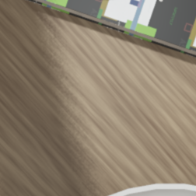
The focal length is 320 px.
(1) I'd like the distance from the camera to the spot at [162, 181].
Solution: roughly 22.7 cm
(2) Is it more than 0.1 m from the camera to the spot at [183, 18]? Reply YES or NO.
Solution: YES
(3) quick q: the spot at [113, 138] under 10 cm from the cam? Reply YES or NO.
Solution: NO
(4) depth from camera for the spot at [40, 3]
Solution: roughly 23.5 cm
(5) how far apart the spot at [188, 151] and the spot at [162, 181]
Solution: roughly 2.9 cm
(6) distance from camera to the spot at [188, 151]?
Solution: roughly 22.7 cm
